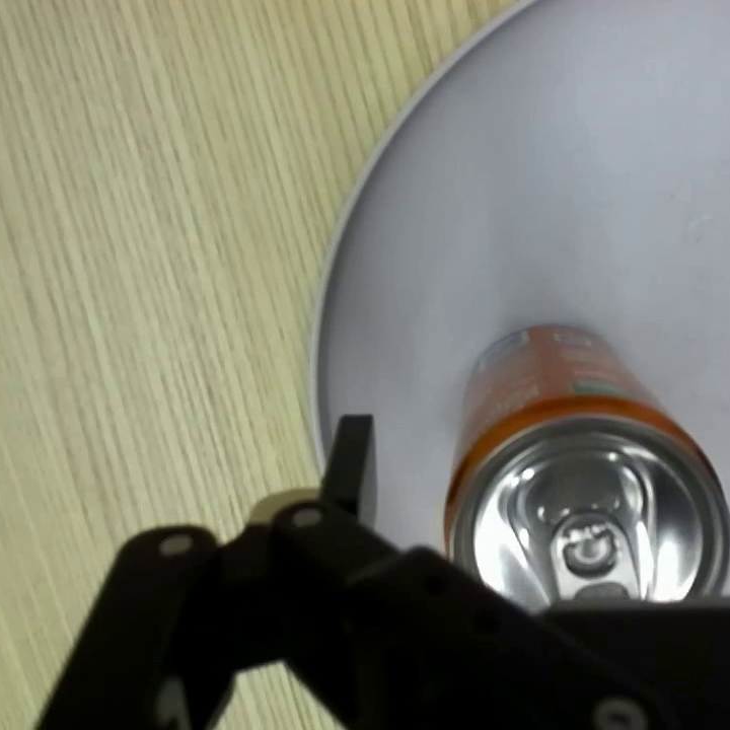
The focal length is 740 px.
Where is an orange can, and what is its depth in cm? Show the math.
Position in the image: (588, 518)
Edge pixels: (453, 473), (703, 456)
Size in pixels = √((703 − 453)² + (473 − 456)²) = 251 px
Physical size ≈ 4.7 cm
Distance from the camera = focal length × physical size / size in pixels = 740 × 4.7 / 251 = 13.9 cm
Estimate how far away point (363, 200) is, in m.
0.225
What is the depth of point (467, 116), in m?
0.223
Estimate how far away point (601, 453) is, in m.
0.139
